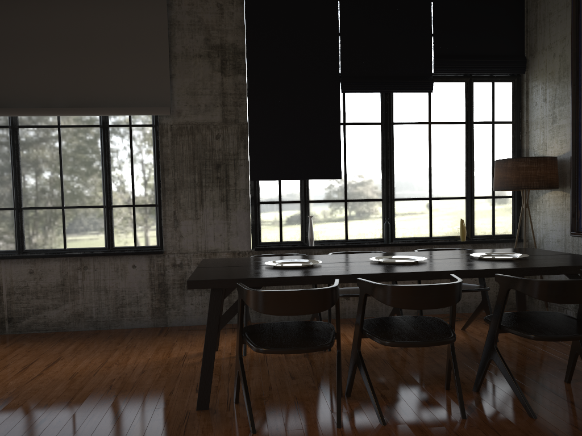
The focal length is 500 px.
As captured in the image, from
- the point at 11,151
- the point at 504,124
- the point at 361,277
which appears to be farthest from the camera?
the point at 504,124

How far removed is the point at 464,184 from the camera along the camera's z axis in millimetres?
7007

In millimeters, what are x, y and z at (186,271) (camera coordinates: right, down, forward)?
(-1372, 483, 6591)

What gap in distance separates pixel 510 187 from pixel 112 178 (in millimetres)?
4992

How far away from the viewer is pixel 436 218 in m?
6.99

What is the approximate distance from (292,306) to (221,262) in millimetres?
1812

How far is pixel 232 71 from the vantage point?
21.4 feet

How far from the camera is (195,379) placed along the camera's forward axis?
4542 millimetres

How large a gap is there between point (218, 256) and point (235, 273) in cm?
256

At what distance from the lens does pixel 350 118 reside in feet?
22.3

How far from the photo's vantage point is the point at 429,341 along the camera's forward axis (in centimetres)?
352

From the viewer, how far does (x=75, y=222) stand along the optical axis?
6523mm

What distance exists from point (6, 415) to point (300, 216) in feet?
13.4

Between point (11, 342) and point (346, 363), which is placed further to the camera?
point (11, 342)

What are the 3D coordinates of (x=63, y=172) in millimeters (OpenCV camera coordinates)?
(-2925, -790, 6474)

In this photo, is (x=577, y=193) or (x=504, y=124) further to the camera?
(x=504, y=124)

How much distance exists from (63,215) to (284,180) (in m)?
2.89

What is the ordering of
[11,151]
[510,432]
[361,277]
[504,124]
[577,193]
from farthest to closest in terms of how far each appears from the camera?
[504,124] → [11,151] → [577,193] → [361,277] → [510,432]

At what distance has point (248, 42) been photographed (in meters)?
6.53

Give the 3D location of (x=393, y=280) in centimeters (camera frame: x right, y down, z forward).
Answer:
(81, 36, 396)

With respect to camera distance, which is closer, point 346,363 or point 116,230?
point 346,363

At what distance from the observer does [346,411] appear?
3.76 meters

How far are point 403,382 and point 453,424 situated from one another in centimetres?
87
